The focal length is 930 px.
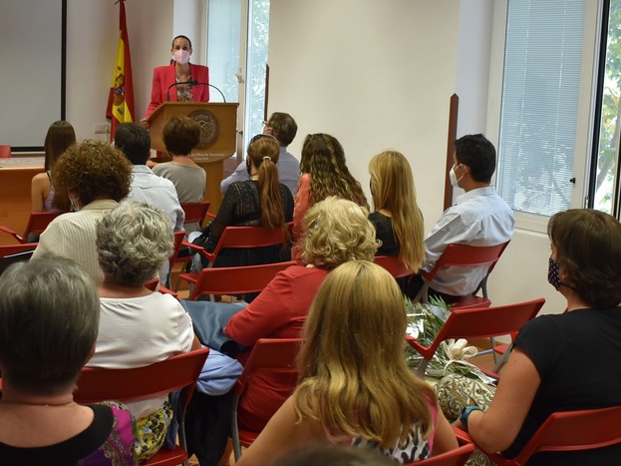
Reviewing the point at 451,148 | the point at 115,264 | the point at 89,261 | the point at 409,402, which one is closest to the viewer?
the point at 409,402

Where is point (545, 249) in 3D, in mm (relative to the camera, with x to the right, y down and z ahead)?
(1603, 115, 6442)

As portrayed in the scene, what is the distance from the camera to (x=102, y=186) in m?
3.85

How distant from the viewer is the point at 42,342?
1.82 metres

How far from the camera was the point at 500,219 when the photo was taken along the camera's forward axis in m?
4.92

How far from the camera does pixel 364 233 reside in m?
3.16

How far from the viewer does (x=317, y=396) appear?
210cm

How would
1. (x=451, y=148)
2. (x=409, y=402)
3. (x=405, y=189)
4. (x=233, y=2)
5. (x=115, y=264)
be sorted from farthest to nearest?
(x=233, y=2) > (x=451, y=148) > (x=405, y=189) > (x=115, y=264) > (x=409, y=402)

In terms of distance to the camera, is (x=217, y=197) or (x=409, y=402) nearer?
(x=409, y=402)

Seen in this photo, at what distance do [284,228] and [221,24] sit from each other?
17.8 ft

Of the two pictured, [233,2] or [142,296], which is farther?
[233,2]

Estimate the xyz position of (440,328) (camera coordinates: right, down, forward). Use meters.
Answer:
(0.49, 0.37, 3.59)

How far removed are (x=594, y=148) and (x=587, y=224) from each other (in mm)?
3848

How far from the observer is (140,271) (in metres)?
2.77

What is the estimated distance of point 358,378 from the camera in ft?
6.96

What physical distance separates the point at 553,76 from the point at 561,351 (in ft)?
14.4

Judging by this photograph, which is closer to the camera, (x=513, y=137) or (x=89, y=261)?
(x=89, y=261)

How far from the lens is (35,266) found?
193 centimetres

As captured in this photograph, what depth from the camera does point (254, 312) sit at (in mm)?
3116

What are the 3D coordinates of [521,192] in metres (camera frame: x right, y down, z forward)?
(1.54, -0.30, 6.86)

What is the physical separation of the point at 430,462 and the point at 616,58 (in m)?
4.62

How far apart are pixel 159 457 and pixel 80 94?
27.7ft

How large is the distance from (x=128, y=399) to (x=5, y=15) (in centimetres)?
830
